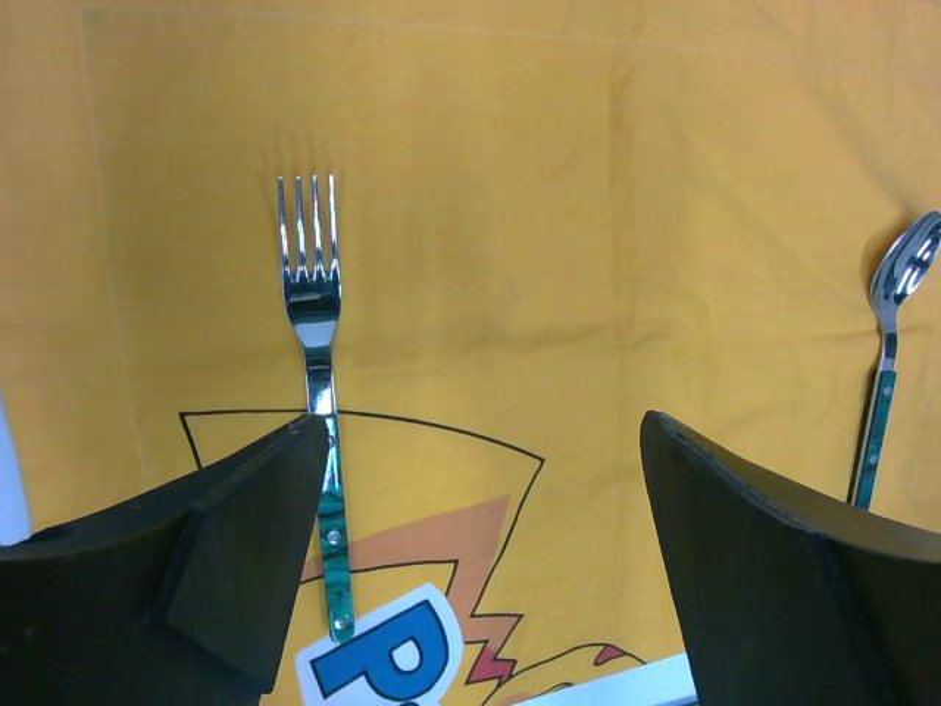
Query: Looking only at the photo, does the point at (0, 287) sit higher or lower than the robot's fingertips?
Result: Higher
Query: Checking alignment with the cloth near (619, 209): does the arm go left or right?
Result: Right
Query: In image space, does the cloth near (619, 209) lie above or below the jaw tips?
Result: Above
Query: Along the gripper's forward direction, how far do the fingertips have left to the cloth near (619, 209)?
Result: 16cm
